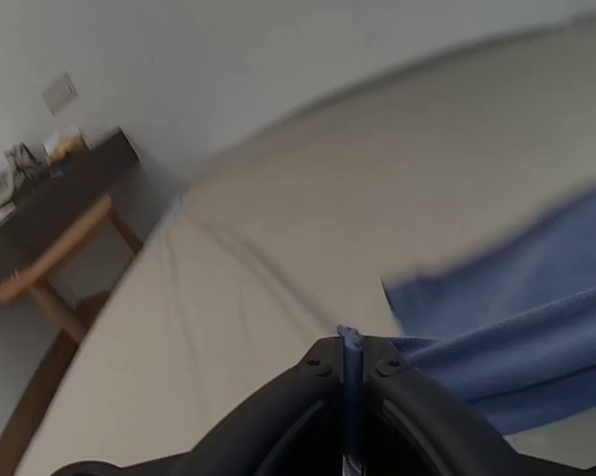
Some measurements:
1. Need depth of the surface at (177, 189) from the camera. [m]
1.382 meters
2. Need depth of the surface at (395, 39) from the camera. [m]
0.955 meters
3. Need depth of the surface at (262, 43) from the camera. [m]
1.018 meters
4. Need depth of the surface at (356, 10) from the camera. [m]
0.920 meters
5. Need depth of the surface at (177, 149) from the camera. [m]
1.278 meters
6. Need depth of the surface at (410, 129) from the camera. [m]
0.672 meters
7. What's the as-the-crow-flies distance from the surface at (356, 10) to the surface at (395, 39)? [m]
0.147 meters
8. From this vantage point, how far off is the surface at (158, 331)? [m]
0.539 meters
